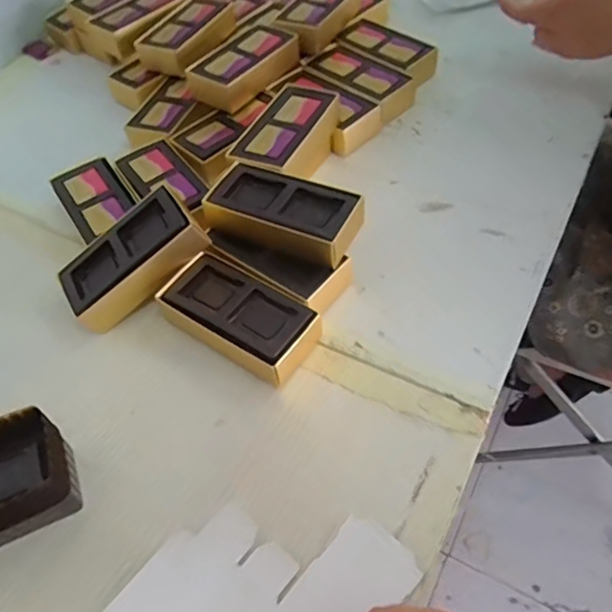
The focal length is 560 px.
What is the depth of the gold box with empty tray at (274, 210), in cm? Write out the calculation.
Edges: (211, 188), (355, 236)
Actual size ≈ 11.9 cm
Apparent size = √((355 − 211)² + (236 − 188)²) = 152 px
Distance = focal length × actual size ÷ apparent size = 560 × 11.9 ÷ 152 = 43.8 cm
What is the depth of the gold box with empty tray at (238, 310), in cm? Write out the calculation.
Edges: (174, 276), (306, 356)
Actual size ≈ 11.6 cm
Apparent size = √((306 − 174)² + (356 − 276)²) = 154 px
Distance = focal length × actual size ÷ apparent size = 560 × 11.6 ÷ 154 = 42.2 cm
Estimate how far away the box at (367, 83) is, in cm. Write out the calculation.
Edges: (329, 48), (408, 109)
Actual size ≈ 10.5 cm
Apparent size = √((408 − 329)² + (109 − 48)²) = 100 px
Distance = focal length × actual size ÷ apparent size = 560 × 10.5 ÷ 100 = 58.8 cm
